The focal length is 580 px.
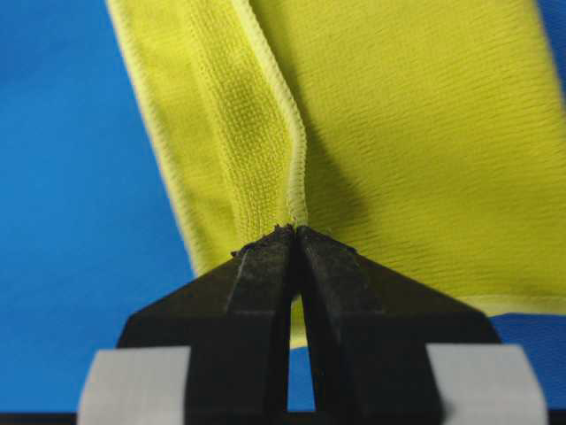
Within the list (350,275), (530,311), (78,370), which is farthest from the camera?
(78,370)

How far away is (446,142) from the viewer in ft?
0.567

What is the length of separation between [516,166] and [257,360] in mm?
120

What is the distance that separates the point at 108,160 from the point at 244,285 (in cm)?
13.8

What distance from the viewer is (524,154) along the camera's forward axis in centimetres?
16.6

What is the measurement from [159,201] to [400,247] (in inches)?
3.61

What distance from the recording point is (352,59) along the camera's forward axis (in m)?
0.183

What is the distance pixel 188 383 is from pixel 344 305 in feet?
0.096

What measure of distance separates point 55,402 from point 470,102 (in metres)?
0.192

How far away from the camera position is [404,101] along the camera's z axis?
0.177 meters

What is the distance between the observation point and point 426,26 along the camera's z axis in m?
0.176

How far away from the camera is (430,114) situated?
174 mm

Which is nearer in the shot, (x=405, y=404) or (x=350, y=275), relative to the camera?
(x=405, y=404)

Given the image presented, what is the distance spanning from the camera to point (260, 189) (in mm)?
183

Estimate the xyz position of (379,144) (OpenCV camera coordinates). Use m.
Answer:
(0.031, -0.023, 0.178)

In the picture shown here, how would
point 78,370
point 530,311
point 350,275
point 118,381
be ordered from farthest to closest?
1. point 78,370
2. point 530,311
3. point 350,275
4. point 118,381

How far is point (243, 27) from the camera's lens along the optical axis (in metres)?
0.187

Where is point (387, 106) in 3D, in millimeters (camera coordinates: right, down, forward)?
(34, -35, 178)

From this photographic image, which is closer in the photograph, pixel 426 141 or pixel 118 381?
pixel 118 381

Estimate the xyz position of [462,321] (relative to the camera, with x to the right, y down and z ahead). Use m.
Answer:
(0.027, 0.015, 0.084)

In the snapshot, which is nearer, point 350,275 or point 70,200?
point 350,275

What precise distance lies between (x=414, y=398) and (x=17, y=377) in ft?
0.686

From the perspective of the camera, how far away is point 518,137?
167mm
